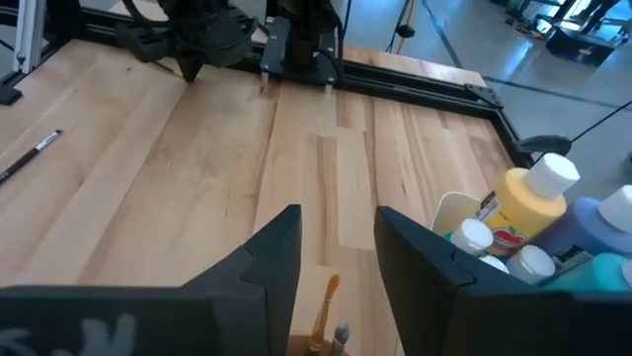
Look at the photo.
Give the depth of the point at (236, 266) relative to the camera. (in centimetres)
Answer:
6.4cm
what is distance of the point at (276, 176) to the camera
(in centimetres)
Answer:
39.4cm
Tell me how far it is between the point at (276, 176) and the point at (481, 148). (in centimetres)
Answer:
34.7cm
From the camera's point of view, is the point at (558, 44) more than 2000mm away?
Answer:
yes
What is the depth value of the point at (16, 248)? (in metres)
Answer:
0.279m
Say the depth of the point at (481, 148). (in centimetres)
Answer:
52.0cm
